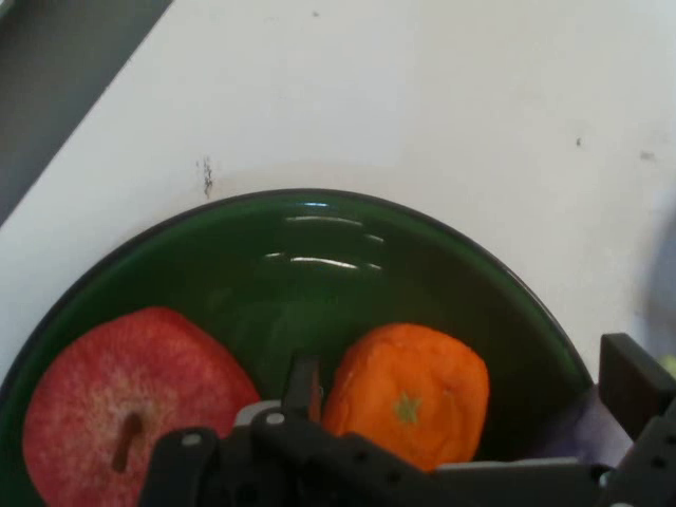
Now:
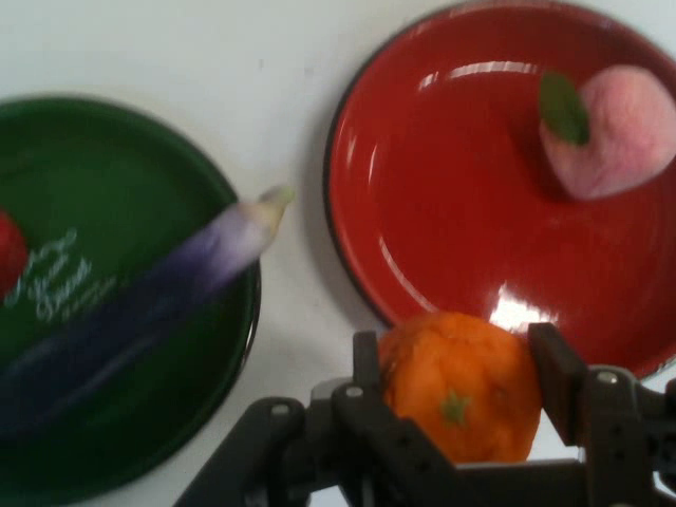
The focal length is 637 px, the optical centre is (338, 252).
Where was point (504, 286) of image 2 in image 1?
out of view
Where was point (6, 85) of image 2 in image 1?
[225, 161]
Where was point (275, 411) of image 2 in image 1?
on the gripper
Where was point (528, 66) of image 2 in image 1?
out of view
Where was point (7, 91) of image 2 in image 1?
[227, 170]
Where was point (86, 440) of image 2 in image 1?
out of view
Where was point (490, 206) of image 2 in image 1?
out of view
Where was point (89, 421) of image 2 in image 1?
out of view
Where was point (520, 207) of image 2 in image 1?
out of view
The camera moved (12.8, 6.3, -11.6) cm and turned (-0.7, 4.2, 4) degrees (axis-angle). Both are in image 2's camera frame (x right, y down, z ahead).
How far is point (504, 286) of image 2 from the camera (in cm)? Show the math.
Match in image 1: out of view, so can't triangulate
Depth ~ 37.9 cm
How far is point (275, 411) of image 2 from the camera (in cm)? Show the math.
Match in image 1: it moves with the camera, so can't triangulate
Depth ~ 13.2 cm
